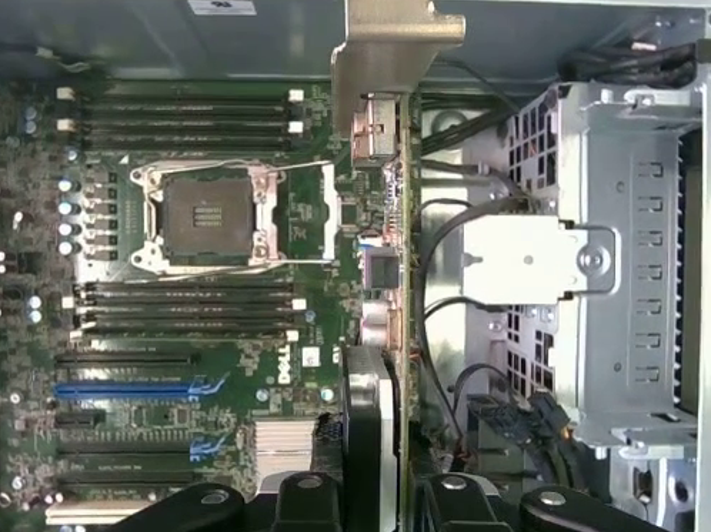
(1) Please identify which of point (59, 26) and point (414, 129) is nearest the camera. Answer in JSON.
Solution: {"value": "point (59, 26)"}
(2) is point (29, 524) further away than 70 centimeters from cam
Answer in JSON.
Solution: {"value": false}
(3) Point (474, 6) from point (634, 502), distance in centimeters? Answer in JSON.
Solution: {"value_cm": 27.3}
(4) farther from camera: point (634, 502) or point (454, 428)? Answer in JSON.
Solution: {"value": "point (454, 428)"}
